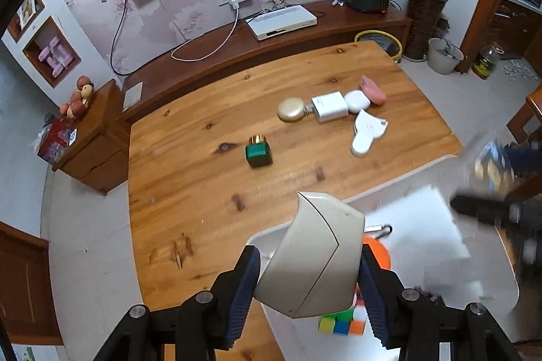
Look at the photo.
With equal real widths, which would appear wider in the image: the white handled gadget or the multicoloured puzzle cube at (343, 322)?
the multicoloured puzzle cube

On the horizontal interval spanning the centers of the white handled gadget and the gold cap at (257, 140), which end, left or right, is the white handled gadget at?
right

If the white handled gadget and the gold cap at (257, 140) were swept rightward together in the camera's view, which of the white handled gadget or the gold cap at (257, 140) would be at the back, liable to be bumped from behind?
the gold cap

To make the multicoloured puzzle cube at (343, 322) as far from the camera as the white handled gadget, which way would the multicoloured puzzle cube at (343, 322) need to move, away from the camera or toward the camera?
away from the camera

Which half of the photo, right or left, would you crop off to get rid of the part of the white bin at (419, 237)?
right

